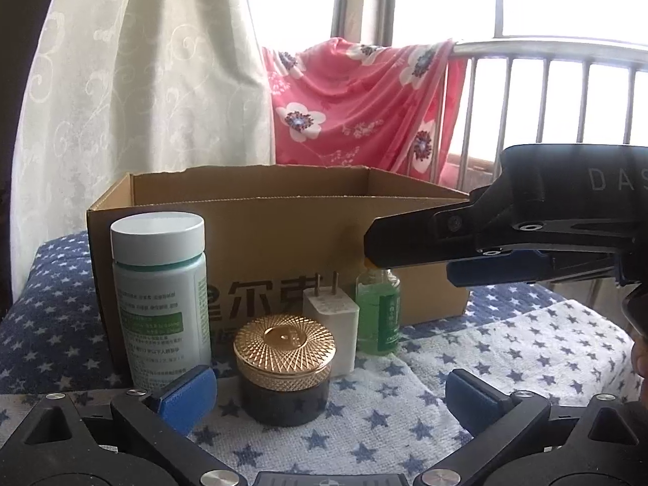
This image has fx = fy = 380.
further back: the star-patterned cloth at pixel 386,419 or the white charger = The white charger.
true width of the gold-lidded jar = 5 centimeters.
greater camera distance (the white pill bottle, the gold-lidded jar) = The gold-lidded jar.
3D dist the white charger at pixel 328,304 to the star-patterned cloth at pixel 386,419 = 8 centimeters.
